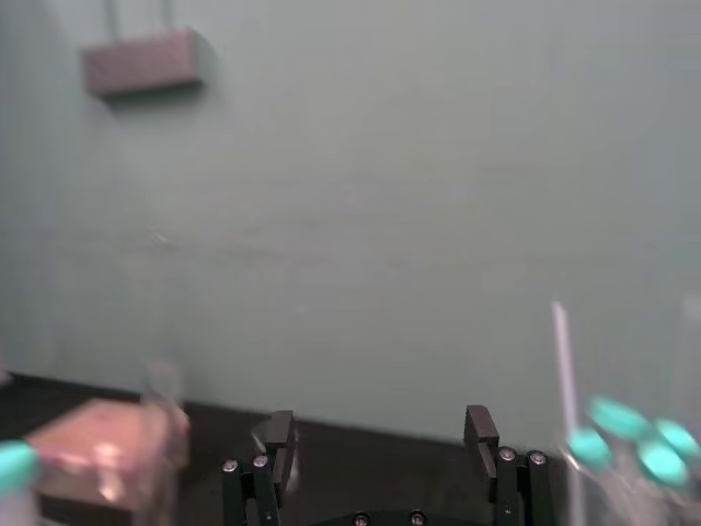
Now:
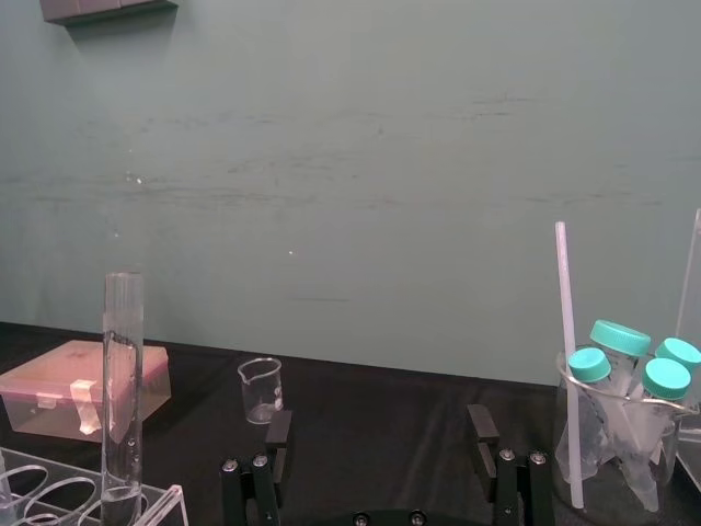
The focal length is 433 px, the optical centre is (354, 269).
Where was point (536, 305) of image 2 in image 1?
[542, 366]
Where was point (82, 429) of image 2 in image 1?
[107, 495]
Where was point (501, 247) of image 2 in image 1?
[506, 308]
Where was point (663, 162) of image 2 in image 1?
[660, 232]
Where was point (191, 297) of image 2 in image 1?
[204, 350]
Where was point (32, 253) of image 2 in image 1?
[52, 303]
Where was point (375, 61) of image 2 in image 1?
[385, 135]
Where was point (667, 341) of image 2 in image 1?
[662, 428]
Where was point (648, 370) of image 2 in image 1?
[646, 461]
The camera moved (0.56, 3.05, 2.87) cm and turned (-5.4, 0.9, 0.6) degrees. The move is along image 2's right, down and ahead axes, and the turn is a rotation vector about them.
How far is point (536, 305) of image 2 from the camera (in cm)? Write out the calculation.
In image 1: (542, 366)
Lens distortion: small
Corrected for the turn = (542, 366) rotated by (5.4, -0.9, -0.6) degrees = (532, 322)
Disparity in y = 322 − 305 = 17 px
Pixels from centre = 322 − 269 = 53 px
Depth = (focal length × move down − pixels from centre × move ahead) / disparity = (433 × 3.05 − 53 × 2.87) / 17 = (1320.65 − 152.11) / 17 = 1168.54 / 17 = 68.7 cm
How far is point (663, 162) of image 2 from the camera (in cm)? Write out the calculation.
In image 1: (660, 232)
Lens distortion: small
Corrected for the turn = (660, 232) rotated by (5.4, -0.9, -0.6) degrees = (653, 188)
Disparity in y = 188 − 162 = 26 px
Pixels from centre = 188 − 269 = -81 px
Depth = (focal length × move down − pixels from centre × move ahead) / disparity = (433 × 3.05 − (-81) × 2.87) / 26 = (1320.65 − (-232.47)) / 26 = 1553.12 / 26 = 59.7 cm
